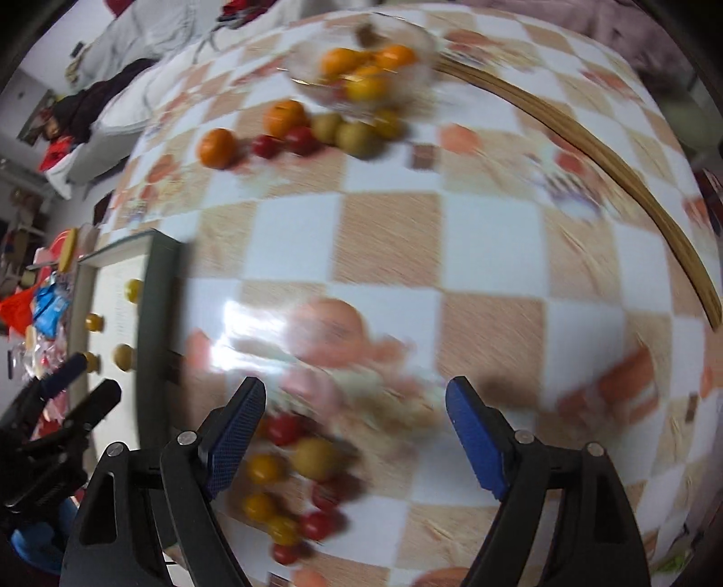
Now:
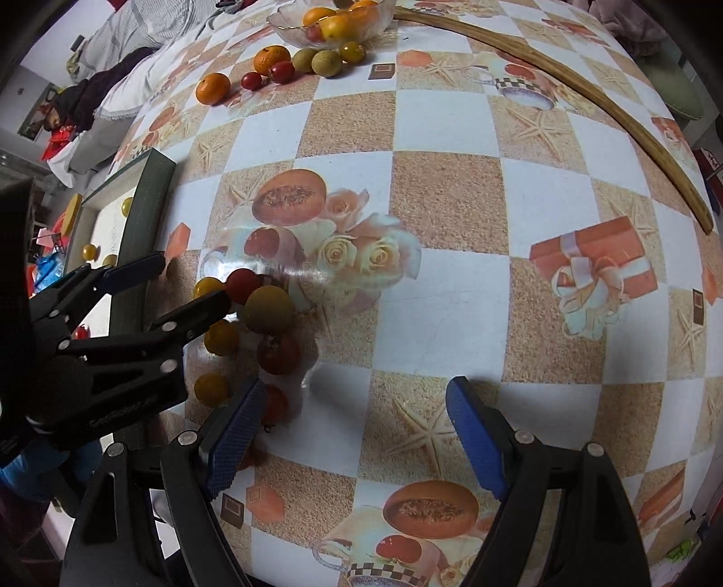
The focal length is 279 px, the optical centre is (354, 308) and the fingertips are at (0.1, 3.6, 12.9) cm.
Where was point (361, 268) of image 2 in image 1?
[403, 422]
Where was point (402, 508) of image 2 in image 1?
[426, 584]
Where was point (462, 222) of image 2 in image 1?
[503, 379]
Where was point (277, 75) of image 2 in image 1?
[296, 145]
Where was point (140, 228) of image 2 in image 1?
[151, 324]
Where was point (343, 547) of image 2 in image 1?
out of view
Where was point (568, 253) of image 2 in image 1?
[588, 397]
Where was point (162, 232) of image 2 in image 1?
[176, 330]
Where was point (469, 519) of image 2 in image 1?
out of view
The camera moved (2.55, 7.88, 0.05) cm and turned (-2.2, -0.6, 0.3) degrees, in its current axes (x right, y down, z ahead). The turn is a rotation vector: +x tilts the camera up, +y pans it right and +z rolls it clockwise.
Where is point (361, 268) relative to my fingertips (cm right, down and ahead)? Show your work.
In image 1: (403, 422)
Lens distortion: small
Without the rotation = (403, 422) rotated by (2.2, 0.6, -0.3) degrees = (406, 410)
Parallax in y = 410 − 268 = 142 px
Pixels from centre = 410 − 308 = 102 px
Depth = (focal length × move down − pixels from centre × move ahead) / parallax = (279 × 7.88 − 102 × 0.05) / 142 = (2198.52 − 5.1) / 142 = 2193.42 / 142 = 15.4 cm
Right of the camera = (x − centre x) × depth / focal length = (361 − 354) × 15.4 / 279 = 0.4 cm
Down from the camera = (y − centre y) × depth / focal length = (268 − 308) × 15.4 / 279 = -2.2 cm
Offset = (right, down, depth) − fingertips = (0.4, -2.2, 15.4) − (0.1, 3.6, 12.9) = (0.3, -5.8, 2.5) cm
Between the fingers? no
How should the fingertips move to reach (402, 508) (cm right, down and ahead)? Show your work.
In image 1: (426, 584)
Lens distortion: too large to triangulate
Depth by eye ≈ 12.2 cm
Right of the camera ≈ 2.6 cm
Down from the camera ≈ 11.0 cm
Offset = (right, down, depth) − fingertips = (2.6, 11.0, 12.2) − (0.1, 3.6, 12.9) = (2.5, 7.4, -0.7) cm
Between the fingers? no
